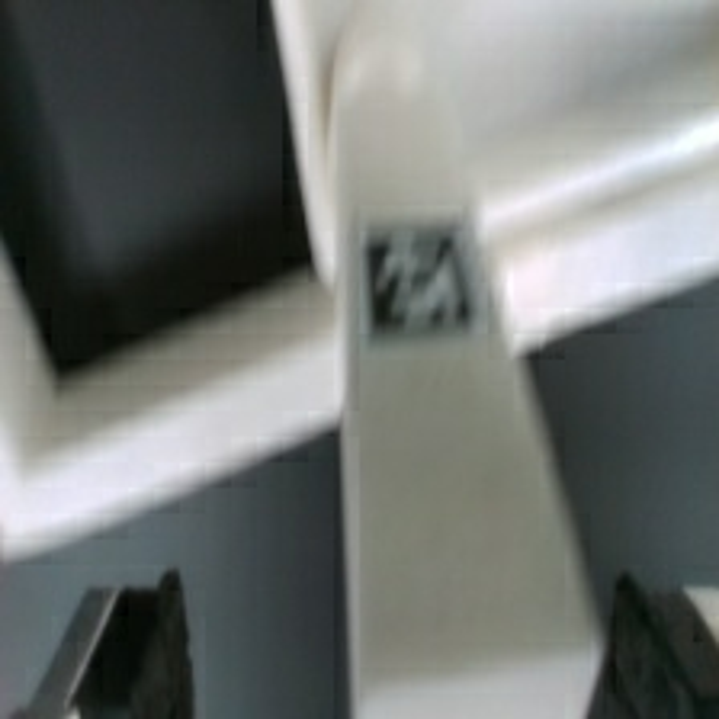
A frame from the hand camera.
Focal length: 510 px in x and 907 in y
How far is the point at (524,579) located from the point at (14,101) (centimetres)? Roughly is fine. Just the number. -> 20
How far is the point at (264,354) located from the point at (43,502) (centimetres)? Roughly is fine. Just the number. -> 10
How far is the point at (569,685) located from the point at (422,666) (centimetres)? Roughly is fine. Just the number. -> 2
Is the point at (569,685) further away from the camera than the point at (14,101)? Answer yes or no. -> no
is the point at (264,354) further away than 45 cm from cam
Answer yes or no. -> no
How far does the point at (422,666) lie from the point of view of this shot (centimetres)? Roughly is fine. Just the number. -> 6
